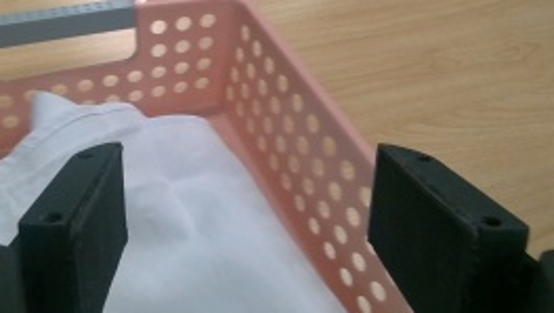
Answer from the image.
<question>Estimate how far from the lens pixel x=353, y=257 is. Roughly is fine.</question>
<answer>About 22 cm.</answer>
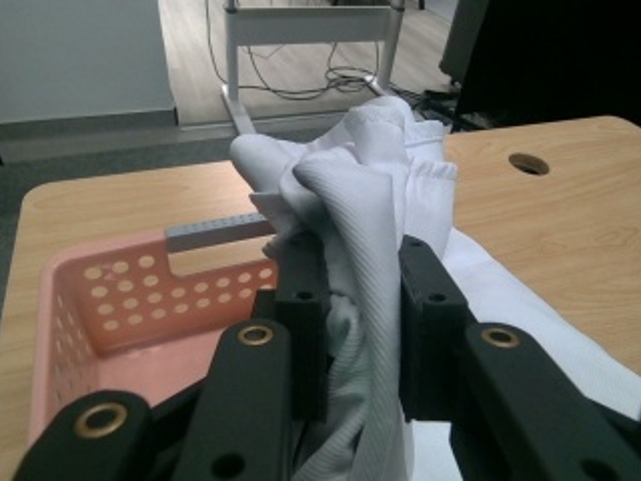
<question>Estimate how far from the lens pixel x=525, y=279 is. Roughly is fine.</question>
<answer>About 38 cm.</answer>
